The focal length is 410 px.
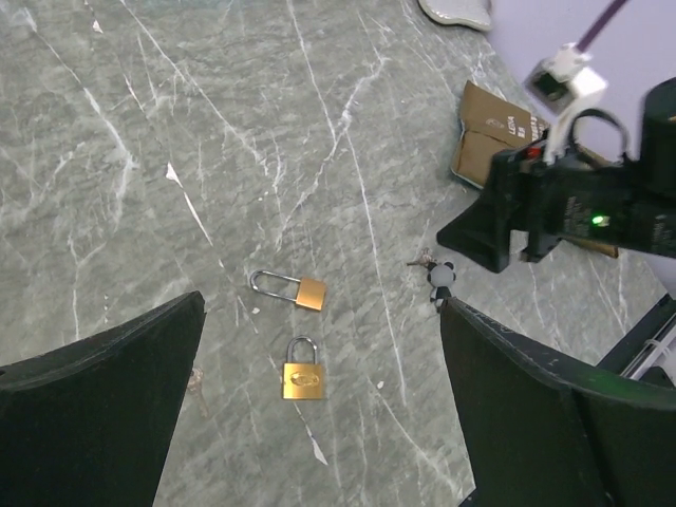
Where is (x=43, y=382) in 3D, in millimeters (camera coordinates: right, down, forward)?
(-51, 22, 71)

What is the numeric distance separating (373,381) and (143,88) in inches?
15.40

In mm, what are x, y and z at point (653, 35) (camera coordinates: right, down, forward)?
(447, -312, 579)

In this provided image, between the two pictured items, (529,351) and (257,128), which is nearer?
(529,351)

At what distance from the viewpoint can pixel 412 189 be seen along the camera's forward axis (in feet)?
1.717

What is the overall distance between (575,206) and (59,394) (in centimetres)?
33.5

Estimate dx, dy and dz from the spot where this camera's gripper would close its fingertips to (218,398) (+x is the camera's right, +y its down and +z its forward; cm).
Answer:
(-9.5, 10.4, 20.2)

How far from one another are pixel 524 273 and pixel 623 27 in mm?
403

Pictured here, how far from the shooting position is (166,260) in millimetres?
380

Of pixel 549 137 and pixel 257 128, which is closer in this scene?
pixel 549 137

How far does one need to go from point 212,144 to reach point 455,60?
1.442 ft

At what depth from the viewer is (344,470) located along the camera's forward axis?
0.367m

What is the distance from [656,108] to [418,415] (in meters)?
0.318

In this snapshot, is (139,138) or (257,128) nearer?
(139,138)

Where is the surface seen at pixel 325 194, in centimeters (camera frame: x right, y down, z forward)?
(-1.2, -7.0, 47.2)

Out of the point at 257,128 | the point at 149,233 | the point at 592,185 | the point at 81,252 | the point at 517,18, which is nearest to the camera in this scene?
the point at 592,185

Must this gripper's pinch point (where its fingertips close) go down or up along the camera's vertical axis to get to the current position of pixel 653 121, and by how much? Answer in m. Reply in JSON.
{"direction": "up", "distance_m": 0.095}

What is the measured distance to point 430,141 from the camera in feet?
1.871

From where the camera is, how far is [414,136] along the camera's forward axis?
22.11 inches

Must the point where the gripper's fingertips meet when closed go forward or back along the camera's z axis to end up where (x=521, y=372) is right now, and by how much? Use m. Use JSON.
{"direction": "back", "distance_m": 0.065}

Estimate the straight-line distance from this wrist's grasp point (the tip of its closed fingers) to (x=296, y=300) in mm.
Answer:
255

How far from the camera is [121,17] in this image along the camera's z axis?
1.522 ft

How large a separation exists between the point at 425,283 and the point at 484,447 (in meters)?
0.378

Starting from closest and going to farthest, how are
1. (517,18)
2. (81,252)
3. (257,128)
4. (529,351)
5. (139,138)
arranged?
(529,351)
(81,252)
(139,138)
(257,128)
(517,18)

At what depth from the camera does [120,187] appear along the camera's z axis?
39.0cm

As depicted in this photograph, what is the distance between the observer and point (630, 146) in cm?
64.7

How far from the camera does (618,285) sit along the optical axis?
0.600 meters
